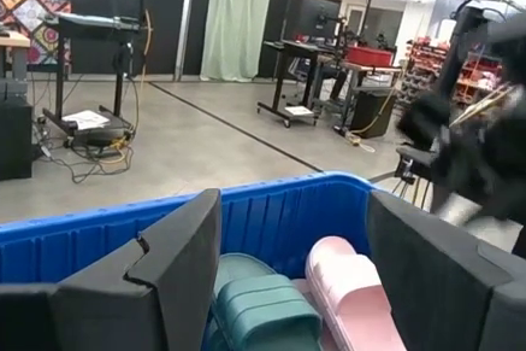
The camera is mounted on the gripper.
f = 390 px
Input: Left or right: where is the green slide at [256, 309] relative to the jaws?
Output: left
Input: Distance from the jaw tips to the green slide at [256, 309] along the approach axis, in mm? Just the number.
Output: 230
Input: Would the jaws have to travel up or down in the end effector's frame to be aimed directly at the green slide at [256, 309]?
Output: down
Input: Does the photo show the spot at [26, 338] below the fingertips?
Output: yes
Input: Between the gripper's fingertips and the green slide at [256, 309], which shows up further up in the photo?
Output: the gripper's fingertips
